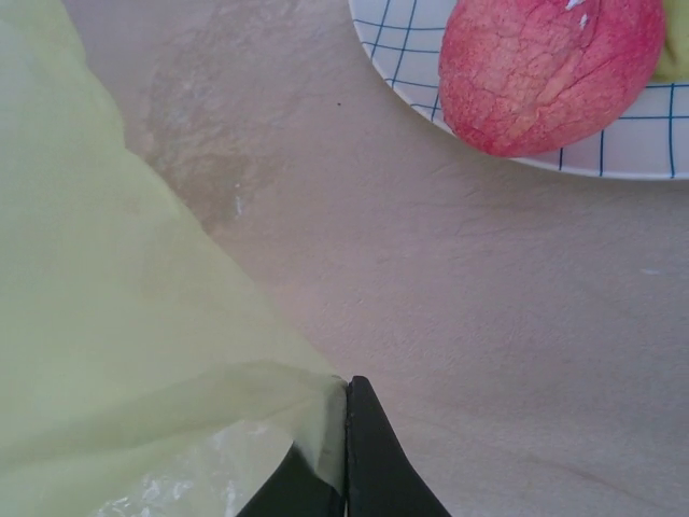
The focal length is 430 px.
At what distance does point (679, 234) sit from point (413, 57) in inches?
4.78

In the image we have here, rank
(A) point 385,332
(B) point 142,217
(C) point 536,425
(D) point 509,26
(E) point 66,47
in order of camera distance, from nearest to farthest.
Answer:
(D) point 509,26
(C) point 536,425
(A) point 385,332
(B) point 142,217
(E) point 66,47

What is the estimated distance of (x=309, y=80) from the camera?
212mm

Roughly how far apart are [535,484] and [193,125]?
228 millimetres

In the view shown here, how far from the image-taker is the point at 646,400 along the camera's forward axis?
130 mm

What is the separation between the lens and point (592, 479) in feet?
0.43

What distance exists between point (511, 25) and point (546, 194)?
0.07 metres

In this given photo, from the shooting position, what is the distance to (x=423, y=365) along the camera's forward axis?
15.7cm

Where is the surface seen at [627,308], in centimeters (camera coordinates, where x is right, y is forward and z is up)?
(9.3, 13.8, -1.7)

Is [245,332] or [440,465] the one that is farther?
[245,332]

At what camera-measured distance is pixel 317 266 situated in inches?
7.25

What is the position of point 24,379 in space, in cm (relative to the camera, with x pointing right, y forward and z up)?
(-17.0, 22.5, -6.6)

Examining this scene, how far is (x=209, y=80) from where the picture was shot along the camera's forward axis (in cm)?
23.9

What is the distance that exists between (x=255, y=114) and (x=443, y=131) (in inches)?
3.90

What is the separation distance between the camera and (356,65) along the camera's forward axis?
0.20 meters

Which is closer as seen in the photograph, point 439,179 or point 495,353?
point 495,353

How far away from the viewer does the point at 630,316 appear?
0.449 ft

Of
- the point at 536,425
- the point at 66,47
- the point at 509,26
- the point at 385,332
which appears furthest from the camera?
the point at 66,47

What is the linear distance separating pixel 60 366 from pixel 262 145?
0.16 metres

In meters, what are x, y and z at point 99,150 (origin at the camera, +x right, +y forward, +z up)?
(-0.142, 0.247, 0.062)

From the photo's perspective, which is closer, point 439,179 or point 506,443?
point 506,443

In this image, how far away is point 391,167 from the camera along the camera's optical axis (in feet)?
0.60

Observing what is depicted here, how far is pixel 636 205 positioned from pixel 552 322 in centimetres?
4.9
